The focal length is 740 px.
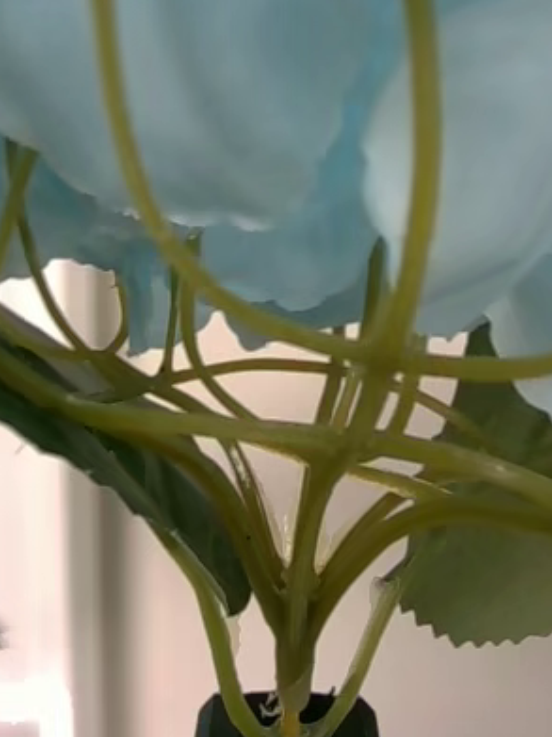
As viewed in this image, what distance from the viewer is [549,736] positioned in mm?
301

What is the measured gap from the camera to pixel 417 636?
1.000 feet

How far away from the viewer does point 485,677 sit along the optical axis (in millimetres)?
302

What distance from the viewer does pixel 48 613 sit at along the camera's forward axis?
1.039ft

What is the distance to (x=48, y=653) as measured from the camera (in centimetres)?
31.8

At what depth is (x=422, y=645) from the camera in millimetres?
305

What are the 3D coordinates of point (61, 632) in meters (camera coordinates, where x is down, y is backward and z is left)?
(0.111, -0.317, 0.091)

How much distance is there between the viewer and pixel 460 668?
303mm

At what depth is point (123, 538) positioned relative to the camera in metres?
0.316
